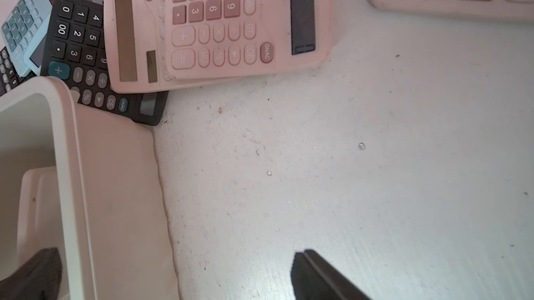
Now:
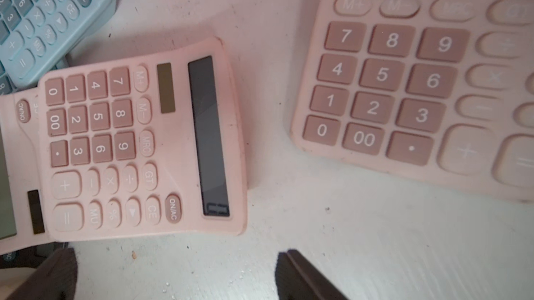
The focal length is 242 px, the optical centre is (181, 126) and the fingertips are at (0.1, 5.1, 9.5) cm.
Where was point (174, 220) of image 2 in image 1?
[266, 60]
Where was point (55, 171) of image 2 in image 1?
[176, 27]
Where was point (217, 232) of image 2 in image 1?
[302, 66]
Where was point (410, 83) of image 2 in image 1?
out of view
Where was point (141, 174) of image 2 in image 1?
[243, 27]
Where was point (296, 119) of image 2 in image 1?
out of view
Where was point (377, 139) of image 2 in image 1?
out of view
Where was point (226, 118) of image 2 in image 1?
out of view
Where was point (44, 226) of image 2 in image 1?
[156, 77]
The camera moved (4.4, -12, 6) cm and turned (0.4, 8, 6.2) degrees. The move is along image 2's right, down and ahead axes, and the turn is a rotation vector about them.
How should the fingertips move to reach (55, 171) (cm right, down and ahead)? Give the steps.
In image 1: (176, 27)
Lens distortion: small, but non-square pixels can throw off triangulation
Depth by eye ~ 18.0 cm
Right of the camera ~ -9.3 cm
Down from the camera ~ 3.1 cm
From the fingertips = (right, down, depth) - fingertips = (-9.3, 3.1, 18.0) - (0.1, 5.1, 9.5) = (-9.4, -2.0, 8.5) cm
Between the fingers? no
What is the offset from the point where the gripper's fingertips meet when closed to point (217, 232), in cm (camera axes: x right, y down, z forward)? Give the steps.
In image 1: (302, 66)
Lens distortion: small
With the camera's turn undone = (302, 66) rotated by (-0.4, -8, -6.2) degrees = (256, 61)
Disparity in y = 61 - 232 = -171 px
Pixels from centre = 61 - 126 = -65 px
Depth = (focal length * move down - pixels from centre * move ahead) / disparity = (242 * (-12) - (-65) * 6) / (-171) = (-2904 - (-390)) / (-171) = -2514 / (-171) = 14.7 cm
Right of the camera ~ 2.2 cm
Down from the camera ~ 6.0 cm
From the fingertips = (right, down, depth) - fingertips = (2.2, 6.0, 14.7) - (0.1, 5.1, 9.5) = (2.1, 0.9, 5.2) cm
Between the fingers? no
